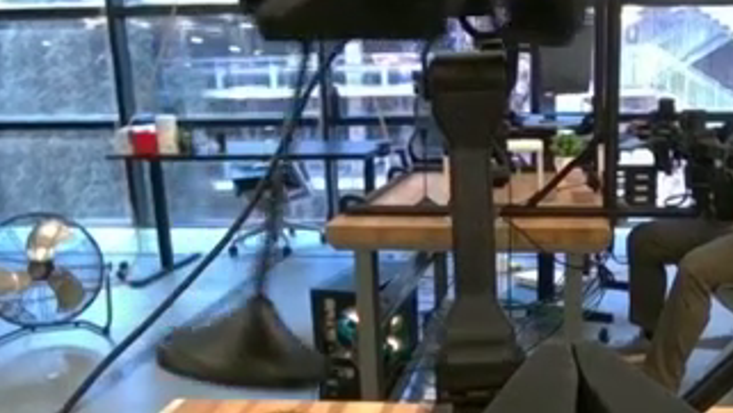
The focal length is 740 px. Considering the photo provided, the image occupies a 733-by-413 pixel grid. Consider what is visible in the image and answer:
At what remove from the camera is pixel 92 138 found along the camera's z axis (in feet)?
16.811

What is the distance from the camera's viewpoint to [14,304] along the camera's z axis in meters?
4.029

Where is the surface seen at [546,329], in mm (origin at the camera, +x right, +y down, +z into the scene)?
(765, 522, 3041)

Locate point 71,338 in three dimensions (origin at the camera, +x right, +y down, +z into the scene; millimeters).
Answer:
(-1403, 654, 3884)

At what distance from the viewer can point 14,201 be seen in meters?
5.345

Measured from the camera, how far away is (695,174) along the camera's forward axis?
8.525ft

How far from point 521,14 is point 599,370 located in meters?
0.280

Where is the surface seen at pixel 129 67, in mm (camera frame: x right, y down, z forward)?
(-1439, -859, 5025)

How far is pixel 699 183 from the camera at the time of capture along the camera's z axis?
8.487 feet

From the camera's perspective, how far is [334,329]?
285.9 centimetres

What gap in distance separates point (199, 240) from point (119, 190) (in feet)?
1.993

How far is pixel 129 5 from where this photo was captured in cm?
497.8

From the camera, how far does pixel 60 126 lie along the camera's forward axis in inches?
203.68

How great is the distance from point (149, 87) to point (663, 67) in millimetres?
3217

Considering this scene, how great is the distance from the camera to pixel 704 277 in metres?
2.360

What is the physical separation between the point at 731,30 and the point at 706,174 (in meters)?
2.155
